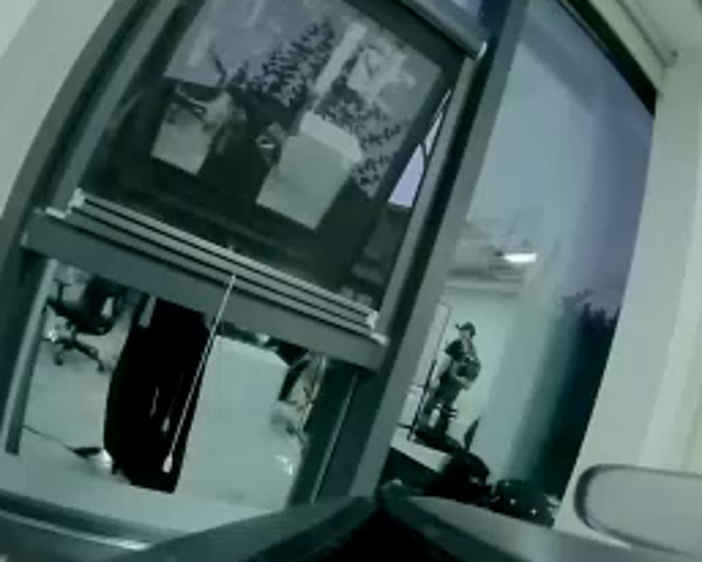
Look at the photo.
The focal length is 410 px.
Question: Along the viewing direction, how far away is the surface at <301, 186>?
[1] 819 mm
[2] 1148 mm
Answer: 1

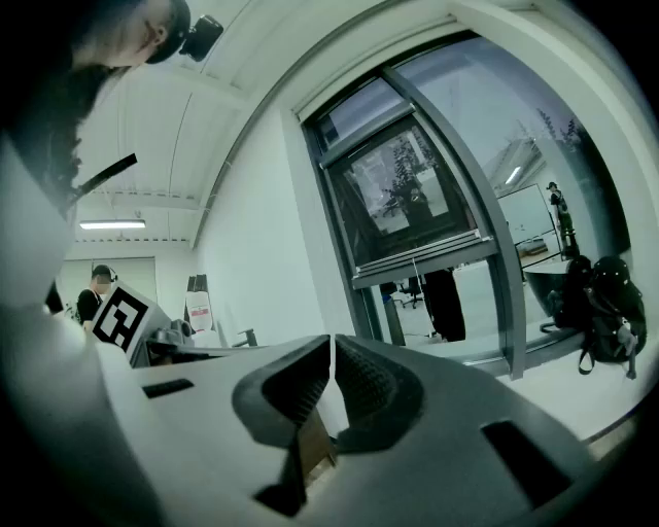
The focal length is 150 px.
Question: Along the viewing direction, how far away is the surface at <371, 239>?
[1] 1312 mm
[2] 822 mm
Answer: 2

